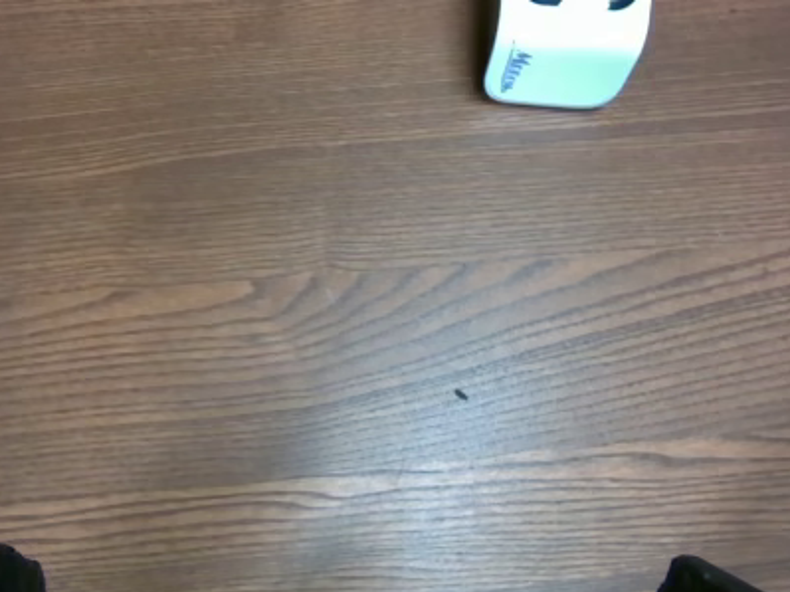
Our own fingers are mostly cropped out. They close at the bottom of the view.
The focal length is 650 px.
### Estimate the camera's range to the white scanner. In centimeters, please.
38.1 cm

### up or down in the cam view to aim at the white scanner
up

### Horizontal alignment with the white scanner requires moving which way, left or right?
right

